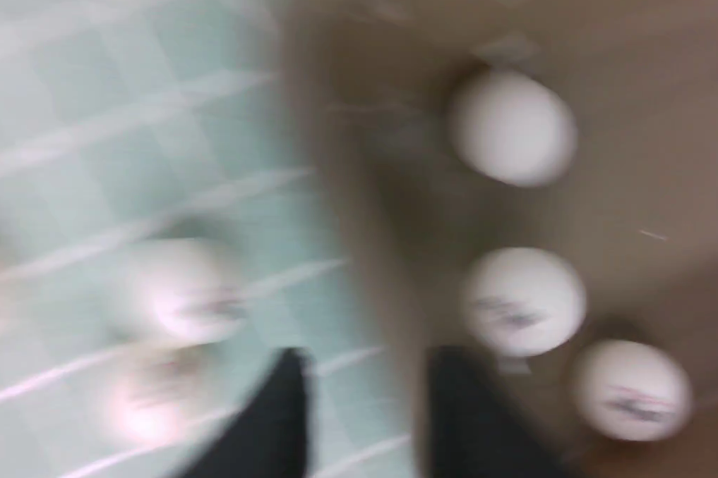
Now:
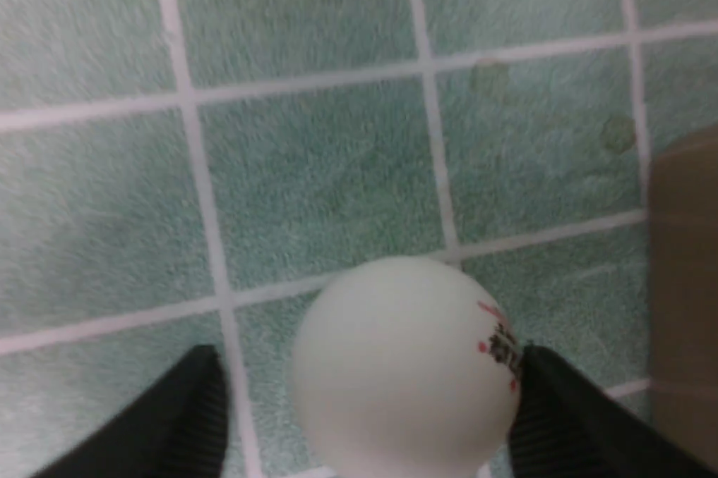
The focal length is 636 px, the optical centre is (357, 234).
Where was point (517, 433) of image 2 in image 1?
on the gripper
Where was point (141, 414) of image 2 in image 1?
on the gripper
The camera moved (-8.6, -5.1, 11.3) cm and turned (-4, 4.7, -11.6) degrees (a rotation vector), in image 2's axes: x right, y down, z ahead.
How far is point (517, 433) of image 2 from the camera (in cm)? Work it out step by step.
Same point in image 1: it moves with the camera, so can't triangulate
Estimated depth ≈ 11.5 cm
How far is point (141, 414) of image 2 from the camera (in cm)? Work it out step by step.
Same point in image 1: it moves with the camera, so can't triangulate
Estimated depth ≈ 8.9 cm
